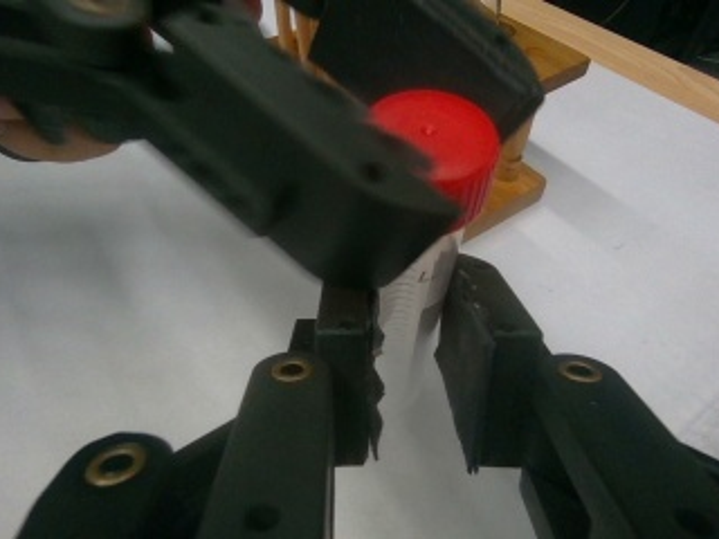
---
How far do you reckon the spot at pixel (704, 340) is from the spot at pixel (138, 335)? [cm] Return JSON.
{"answer_cm": 26.2}
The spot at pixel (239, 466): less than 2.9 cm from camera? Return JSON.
{"answer": false}
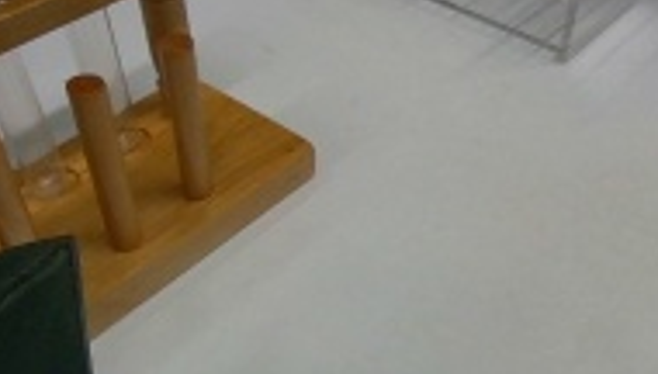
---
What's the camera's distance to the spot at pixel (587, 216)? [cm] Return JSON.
{"answer_cm": 26.6}
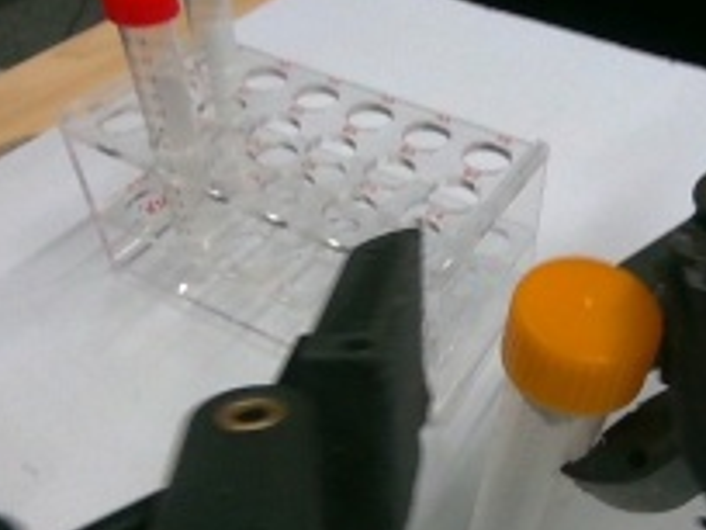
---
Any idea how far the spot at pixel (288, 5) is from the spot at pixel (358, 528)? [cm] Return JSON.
{"answer_cm": 46.7}
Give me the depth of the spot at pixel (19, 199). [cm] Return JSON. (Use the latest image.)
{"answer_cm": 36.8}
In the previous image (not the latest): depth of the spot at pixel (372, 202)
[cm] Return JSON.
{"answer_cm": 27.2}
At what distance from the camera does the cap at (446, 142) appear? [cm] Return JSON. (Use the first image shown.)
{"answer_cm": 6.2}
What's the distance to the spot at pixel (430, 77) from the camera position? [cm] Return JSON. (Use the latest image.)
{"answer_cm": 43.1}
